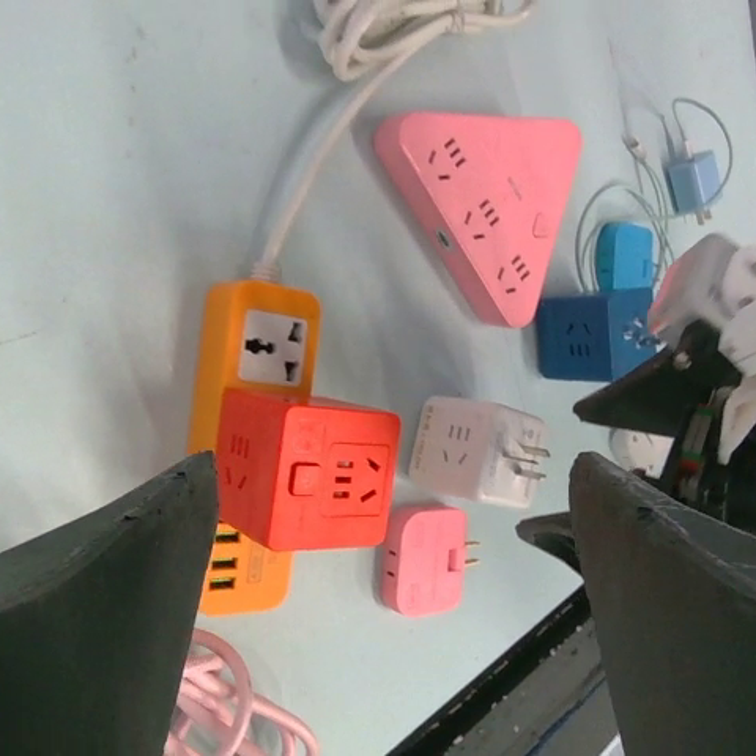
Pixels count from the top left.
1. Is the red cube adapter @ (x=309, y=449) closer to the camera than the pink triangular socket block @ (x=481, y=169)? Pick closer if so, farther if not.
[a] farther
[b] closer
[b]
2. which direction does the orange power strip need to be dragged to reach the pink triangular socket block @ (x=481, y=169), right or left?
[a] left
[b] right
[b]
3. To reach the pink triangular socket block @ (x=481, y=169), which way would the red cube adapter need to slide across the image, right or left?
[a] left
[b] right
[b]
4. Would the fingertips overshoot the orange power strip if the gripper advanced 30 cm?
[a] Yes
[b] No
[a]
